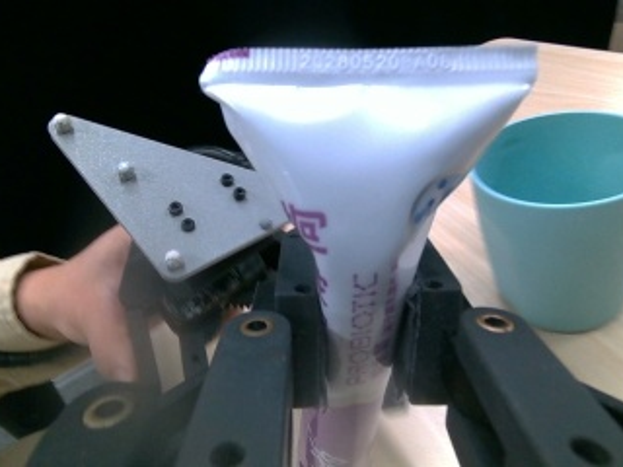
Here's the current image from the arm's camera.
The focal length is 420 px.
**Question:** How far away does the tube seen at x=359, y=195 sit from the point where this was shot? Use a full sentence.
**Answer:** Along the camera's viewing axis, the tube seen at x=359, y=195 is 6.0 cm out.

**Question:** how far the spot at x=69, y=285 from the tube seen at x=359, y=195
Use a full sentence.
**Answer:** The distance of the spot at x=69, y=285 from the tube seen at x=359, y=195 is about 18.6 cm.

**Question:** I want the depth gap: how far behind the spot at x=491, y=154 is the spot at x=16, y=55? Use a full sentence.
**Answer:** Depth-wise, the spot at x=16, y=55 exceeds the spot at x=491, y=154 by 41.1 cm.

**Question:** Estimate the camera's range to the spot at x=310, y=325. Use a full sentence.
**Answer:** The estimated depth of the spot at x=310, y=325 from the camera is 8.0 cm.

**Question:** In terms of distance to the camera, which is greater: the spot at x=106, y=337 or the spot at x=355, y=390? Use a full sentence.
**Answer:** Seen from the camera, of the spot at x=106, y=337 and the spot at x=355, y=390 the further one is the spot at x=106, y=337.

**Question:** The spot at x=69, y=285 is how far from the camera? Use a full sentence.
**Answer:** The distance between the camera and the spot at x=69, y=285 comes out to 19.8 cm.

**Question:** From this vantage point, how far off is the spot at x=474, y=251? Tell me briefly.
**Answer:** The spot at x=474, y=251 sits 31.5 cm from the camera.

